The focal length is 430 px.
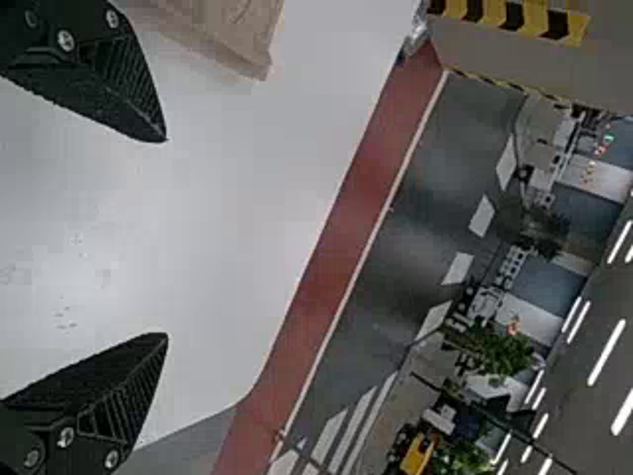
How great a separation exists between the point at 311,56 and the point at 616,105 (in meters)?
2.53

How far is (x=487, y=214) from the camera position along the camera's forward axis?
7357mm

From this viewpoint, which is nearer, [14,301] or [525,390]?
[14,301]

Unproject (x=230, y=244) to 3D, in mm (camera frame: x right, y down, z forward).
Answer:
(-74, 6, 374)

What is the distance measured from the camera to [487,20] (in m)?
1.97

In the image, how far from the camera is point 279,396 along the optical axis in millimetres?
2957

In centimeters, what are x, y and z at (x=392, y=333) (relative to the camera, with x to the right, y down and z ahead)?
(90.3, 113.6, 505.6)

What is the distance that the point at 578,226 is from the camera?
40.564 ft

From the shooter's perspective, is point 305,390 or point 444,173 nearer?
point 305,390

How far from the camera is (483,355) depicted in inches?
326.81

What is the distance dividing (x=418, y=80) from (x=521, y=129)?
14.914 feet

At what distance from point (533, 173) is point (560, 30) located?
7165mm

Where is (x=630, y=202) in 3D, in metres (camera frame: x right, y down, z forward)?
(8.721, -0.961, 11.549)

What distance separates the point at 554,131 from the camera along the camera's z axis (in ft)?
21.41

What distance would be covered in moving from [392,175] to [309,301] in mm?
1053

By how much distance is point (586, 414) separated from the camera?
6.53 m

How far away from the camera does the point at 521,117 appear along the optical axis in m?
6.28

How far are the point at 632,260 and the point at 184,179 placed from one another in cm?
1050.1

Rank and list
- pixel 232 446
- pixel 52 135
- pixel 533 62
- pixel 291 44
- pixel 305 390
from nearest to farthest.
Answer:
1. pixel 52 135
2. pixel 291 44
3. pixel 533 62
4. pixel 232 446
5. pixel 305 390

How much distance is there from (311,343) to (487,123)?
325.6 cm

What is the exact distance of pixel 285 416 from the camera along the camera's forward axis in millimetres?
3214

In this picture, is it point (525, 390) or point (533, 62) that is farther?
point (525, 390)

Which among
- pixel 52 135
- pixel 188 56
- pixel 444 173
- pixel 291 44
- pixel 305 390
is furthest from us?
pixel 444 173
